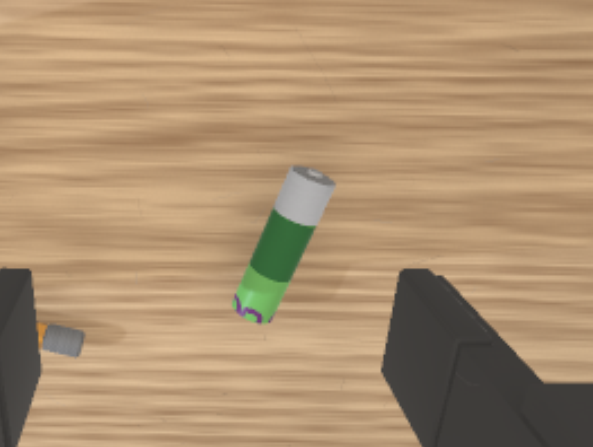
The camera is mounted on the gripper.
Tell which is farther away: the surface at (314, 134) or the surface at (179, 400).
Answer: the surface at (179, 400)
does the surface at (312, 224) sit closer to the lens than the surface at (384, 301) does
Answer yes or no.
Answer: yes
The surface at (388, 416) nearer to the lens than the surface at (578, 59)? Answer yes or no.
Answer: no
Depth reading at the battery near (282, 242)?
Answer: 0.169 meters
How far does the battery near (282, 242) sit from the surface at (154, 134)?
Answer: 0.050 meters
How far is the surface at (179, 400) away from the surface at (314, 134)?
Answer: 0.110 meters
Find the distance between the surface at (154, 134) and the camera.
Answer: 0.162 meters
